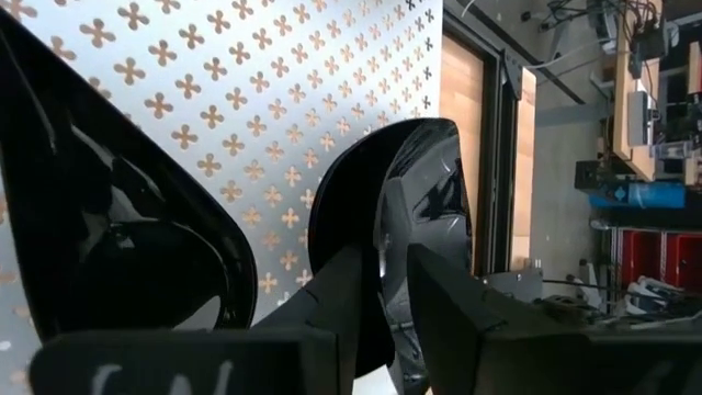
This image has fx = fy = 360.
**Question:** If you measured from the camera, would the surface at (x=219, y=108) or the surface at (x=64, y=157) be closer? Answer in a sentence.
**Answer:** Weighing the surface at (x=219, y=108) against the surface at (x=64, y=157) for camera distance, the nearer is the surface at (x=64, y=157).

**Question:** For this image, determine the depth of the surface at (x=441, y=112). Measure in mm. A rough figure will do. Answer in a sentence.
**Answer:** In camera coordinates, the surface at (x=441, y=112) has a depth of 425 millimeters.

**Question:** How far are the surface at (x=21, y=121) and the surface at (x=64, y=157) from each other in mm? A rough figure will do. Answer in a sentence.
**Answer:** The surface at (x=21, y=121) and the surface at (x=64, y=157) are 9 millimeters apart.

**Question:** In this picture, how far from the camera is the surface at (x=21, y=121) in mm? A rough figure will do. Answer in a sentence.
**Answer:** Looking through the camera, the surface at (x=21, y=121) is about 67 millimeters away.

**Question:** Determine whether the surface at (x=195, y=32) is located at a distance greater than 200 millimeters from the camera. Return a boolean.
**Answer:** False

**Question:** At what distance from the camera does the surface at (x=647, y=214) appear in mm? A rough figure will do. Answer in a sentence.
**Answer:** Judging by eye, the surface at (x=647, y=214) is 3154 millimeters from the camera.

